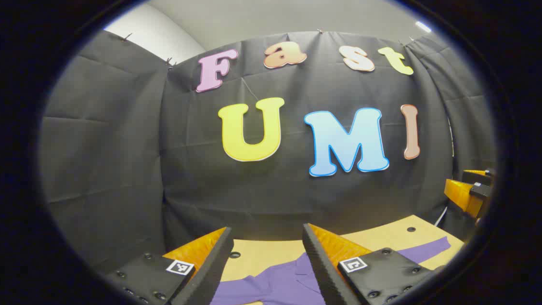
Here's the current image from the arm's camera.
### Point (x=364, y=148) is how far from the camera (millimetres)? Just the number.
651

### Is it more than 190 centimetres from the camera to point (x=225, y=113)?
no

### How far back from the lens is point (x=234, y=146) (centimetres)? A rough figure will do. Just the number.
83

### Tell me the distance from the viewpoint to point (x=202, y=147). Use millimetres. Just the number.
879

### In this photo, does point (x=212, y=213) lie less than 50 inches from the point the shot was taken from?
yes

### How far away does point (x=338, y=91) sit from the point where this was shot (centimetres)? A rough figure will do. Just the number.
72

